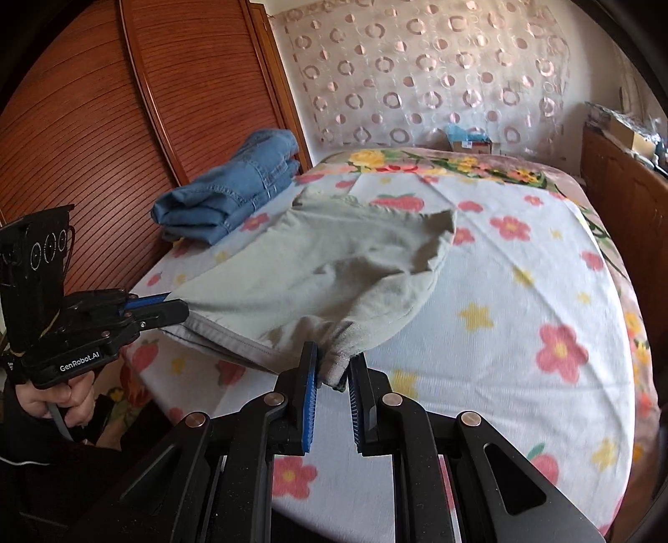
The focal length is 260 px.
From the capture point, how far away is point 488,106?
1.320 meters

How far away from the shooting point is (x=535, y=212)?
0.272 m

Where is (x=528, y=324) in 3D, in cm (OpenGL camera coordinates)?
(16.3, -2.7, -17.6)

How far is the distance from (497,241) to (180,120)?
3.462ft

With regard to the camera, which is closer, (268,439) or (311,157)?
(268,439)

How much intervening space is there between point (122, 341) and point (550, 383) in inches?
12.35

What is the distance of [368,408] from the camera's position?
0.257 feet

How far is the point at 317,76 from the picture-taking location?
5.484 feet

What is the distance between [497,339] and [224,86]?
1275 millimetres

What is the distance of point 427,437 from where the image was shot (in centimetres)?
6.1

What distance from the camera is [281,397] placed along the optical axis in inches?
3.17

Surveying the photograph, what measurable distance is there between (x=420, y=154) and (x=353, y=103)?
3.070 feet

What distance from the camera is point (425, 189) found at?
0.360 meters

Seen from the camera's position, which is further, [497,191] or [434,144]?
[434,144]

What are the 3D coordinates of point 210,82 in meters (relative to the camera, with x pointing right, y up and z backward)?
(-0.492, 0.863, -0.775)

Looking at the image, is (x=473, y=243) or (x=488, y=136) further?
(x=488, y=136)

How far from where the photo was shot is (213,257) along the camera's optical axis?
1.234 feet
